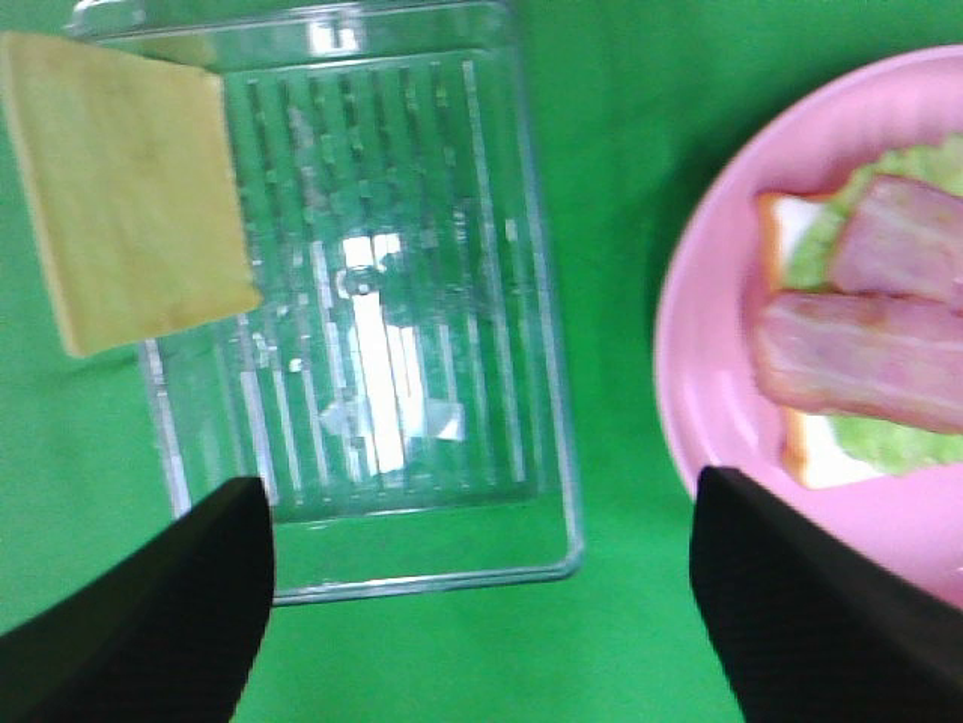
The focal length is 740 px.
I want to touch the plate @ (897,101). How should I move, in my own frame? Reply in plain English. Roughly 14.7 cm right, 5.4 cm up and 16.5 cm forward.
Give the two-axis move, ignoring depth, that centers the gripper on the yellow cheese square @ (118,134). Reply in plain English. Jog 10.7 cm left and 4.7 cm up.
